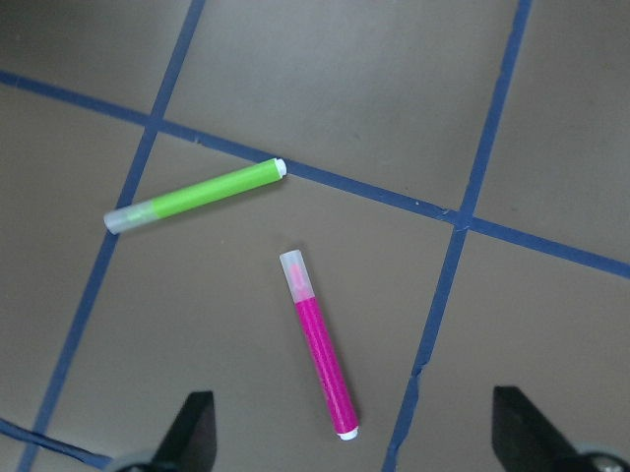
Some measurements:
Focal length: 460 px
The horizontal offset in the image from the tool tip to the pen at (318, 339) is 1.1 centimeters to the left.
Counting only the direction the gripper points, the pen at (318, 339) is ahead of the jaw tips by 15.1 centimeters.
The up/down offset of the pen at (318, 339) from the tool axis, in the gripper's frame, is 3.0 centimeters down.
